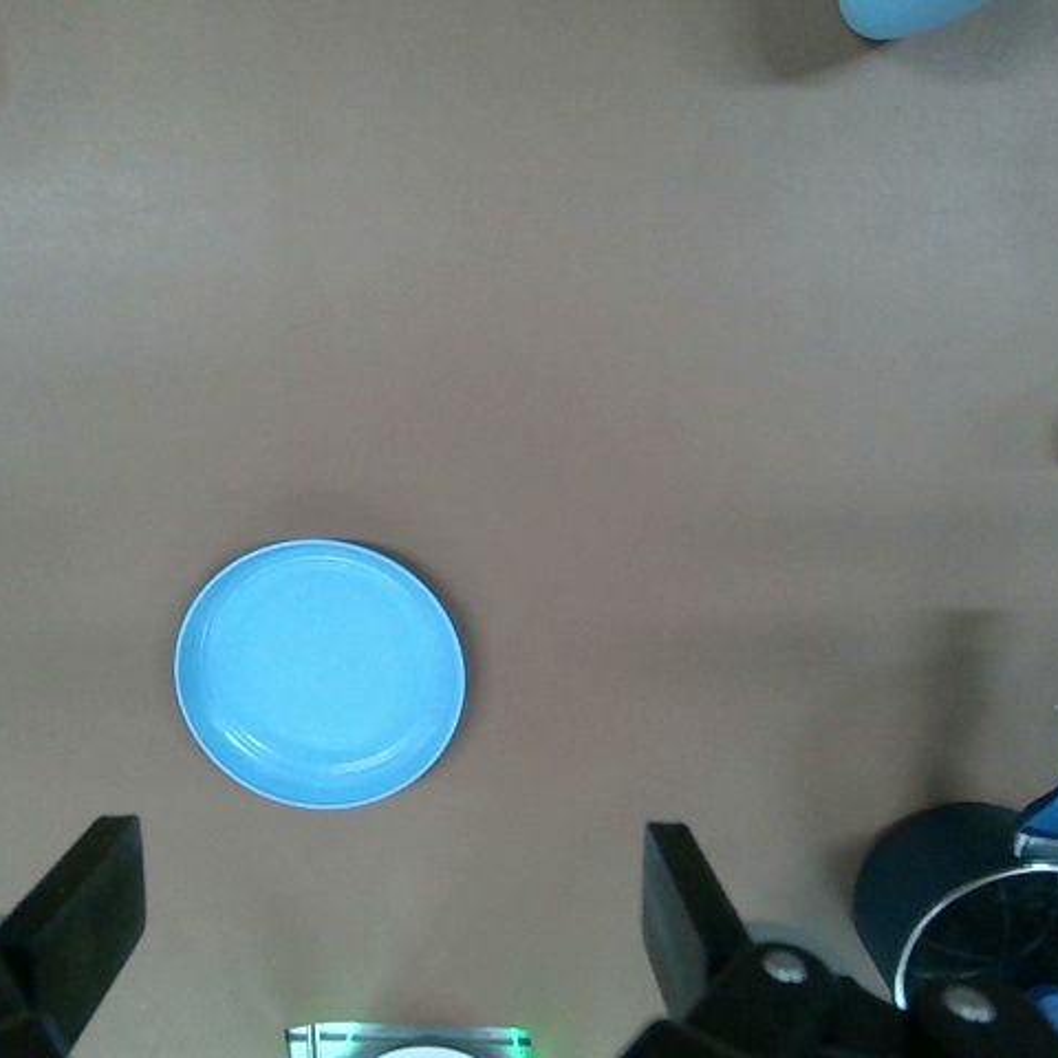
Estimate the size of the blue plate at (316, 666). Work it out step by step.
Real span ≈ 20.1 cm
Opposite edges: (175, 674), (463, 674)
Apparent span = 463 − 175 = 288 px
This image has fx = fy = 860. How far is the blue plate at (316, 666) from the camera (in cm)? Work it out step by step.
Distance from the camera = focal length × real span ÷ apparent span = 860 × 20.1 ÷ 288 = 60.0 cm
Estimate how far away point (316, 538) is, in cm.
58.5
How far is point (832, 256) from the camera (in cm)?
53.2
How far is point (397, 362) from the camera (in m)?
0.556
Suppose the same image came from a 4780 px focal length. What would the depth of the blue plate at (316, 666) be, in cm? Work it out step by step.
Distance from the camera = focal length × real span ÷ apparent span = 4780 × 20.1 ÷ 288 = 333.6 cm
